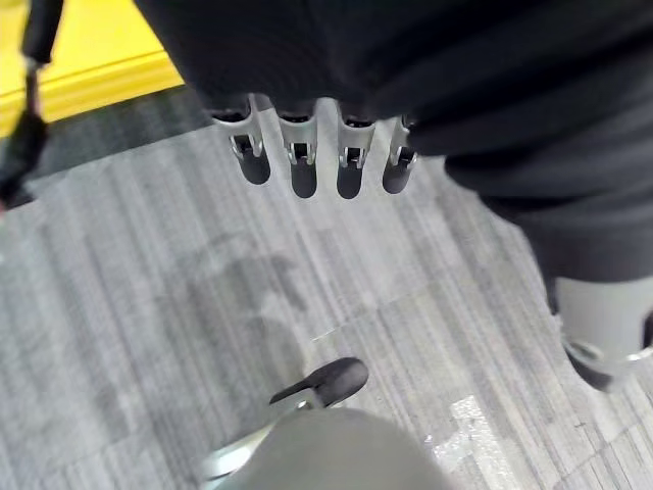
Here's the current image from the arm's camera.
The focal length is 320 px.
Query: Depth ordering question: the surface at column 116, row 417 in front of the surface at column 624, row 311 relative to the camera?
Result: No.
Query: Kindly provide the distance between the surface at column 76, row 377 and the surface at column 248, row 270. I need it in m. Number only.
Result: 0.337
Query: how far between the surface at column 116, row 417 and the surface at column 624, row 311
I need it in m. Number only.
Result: 0.677
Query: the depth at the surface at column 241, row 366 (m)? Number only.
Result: 0.569
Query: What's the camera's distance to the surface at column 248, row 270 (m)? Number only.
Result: 0.604
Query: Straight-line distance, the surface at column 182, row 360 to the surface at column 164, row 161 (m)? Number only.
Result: 0.381
